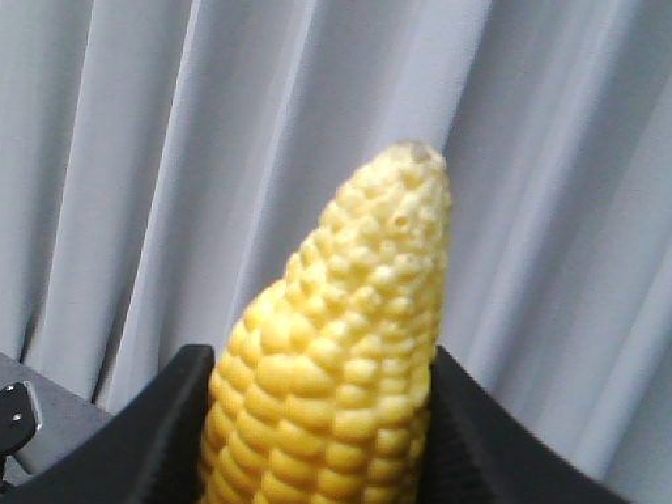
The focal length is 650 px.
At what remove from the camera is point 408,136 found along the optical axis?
607 millimetres

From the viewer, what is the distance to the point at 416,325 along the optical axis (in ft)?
0.33

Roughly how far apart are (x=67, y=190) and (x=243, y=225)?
0.24m

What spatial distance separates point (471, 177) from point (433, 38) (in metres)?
0.13

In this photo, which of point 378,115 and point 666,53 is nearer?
point 666,53

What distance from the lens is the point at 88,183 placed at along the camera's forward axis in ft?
2.56

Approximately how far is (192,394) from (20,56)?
2.608 feet

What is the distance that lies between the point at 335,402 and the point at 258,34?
1.994 feet

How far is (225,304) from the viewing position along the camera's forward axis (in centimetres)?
77.8

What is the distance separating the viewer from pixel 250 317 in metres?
0.10

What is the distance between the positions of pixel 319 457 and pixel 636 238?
21.92 inches

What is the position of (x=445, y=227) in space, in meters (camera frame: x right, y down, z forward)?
(0.017, -0.004, 0.103)

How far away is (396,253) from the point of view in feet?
0.32

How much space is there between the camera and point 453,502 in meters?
0.09

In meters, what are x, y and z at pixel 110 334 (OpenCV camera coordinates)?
(-0.300, 0.110, 0.857)

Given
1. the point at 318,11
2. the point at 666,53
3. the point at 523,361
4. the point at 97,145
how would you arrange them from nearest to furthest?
the point at 666,53 < the point at 318,11 < the point at 523,361 < the point at 97,145

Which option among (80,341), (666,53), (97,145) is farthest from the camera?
(80,341)

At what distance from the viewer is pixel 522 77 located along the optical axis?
0.57m

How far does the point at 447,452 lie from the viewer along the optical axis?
92mm

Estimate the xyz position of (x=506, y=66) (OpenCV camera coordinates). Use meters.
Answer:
(0.150, -0.163, 0.568)

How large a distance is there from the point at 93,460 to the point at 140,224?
2.459ft

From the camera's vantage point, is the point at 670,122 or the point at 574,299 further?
the point at 574,299

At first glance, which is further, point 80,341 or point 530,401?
point 80,341
